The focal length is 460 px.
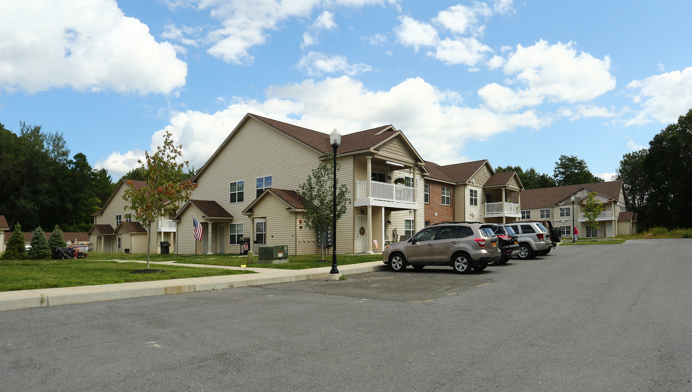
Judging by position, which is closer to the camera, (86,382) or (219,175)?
(86,382)

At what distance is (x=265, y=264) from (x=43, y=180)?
64.7 metres

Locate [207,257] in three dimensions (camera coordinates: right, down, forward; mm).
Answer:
(-7965, 3521, 26406)

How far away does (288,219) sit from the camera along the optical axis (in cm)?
2703

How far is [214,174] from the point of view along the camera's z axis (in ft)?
116

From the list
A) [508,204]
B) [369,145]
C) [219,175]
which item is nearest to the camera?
[369,145]

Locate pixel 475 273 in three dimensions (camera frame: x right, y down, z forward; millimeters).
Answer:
(4532, 2708, 16031)

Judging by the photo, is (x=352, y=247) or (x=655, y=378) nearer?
(x=655, y=378)

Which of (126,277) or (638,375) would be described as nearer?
(638,375)

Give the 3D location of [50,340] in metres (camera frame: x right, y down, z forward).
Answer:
(-4.03, 1.97, 6.27)

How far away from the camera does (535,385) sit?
450cm

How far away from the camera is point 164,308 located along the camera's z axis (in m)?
8.87

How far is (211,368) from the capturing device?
4.99 m

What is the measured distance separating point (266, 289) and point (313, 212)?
30.5 ft

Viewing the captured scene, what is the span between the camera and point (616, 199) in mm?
64312

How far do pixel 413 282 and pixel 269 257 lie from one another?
27.5ft

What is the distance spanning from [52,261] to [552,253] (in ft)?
87.8

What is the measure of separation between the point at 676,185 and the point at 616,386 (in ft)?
244

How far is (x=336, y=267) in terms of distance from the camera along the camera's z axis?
14.9 meters

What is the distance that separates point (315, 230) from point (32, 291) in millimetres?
13129

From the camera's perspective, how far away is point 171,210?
53.8 feet

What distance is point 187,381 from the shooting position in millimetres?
4570

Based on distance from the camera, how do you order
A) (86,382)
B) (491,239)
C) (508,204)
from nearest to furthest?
(86,382), (491,239), (508,204)
